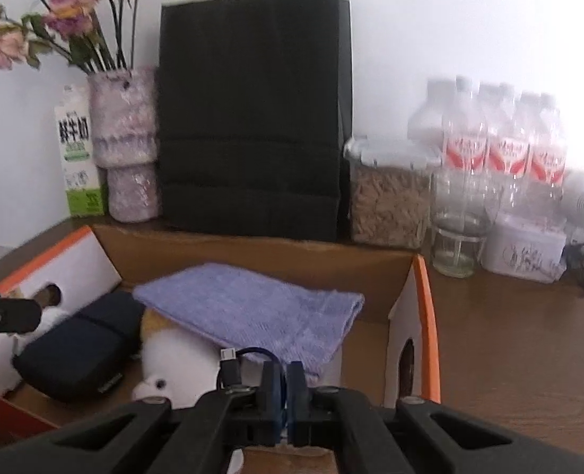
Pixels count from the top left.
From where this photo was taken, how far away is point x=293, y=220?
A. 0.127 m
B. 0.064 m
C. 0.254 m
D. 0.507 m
D
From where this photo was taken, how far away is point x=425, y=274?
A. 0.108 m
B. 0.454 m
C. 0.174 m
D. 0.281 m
D
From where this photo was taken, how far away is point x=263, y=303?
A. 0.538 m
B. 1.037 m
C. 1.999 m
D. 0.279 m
D
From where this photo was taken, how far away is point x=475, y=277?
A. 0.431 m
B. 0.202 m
A
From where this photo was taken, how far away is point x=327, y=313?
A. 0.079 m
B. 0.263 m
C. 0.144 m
B
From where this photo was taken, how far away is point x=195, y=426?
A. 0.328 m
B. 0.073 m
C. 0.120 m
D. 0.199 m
B
